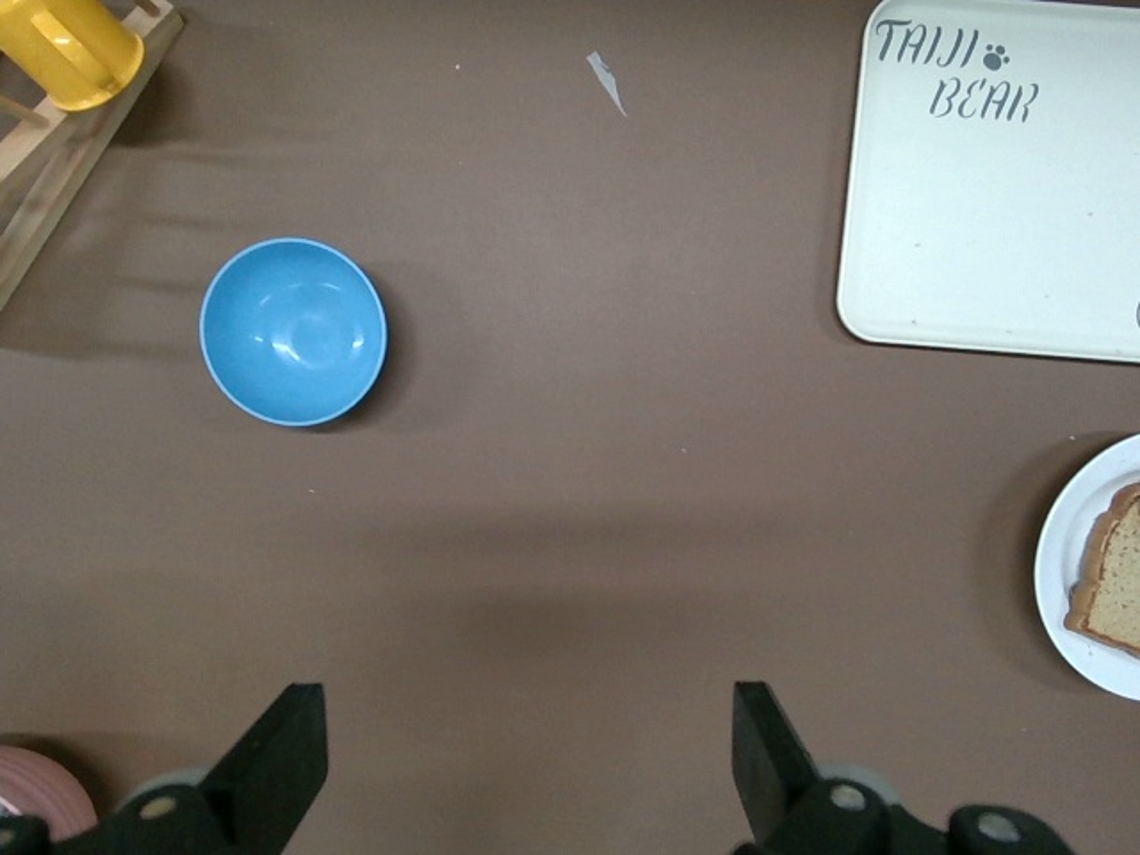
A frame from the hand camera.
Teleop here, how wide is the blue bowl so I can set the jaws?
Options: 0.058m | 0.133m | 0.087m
0.133m
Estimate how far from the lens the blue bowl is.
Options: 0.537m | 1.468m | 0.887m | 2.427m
0.537m
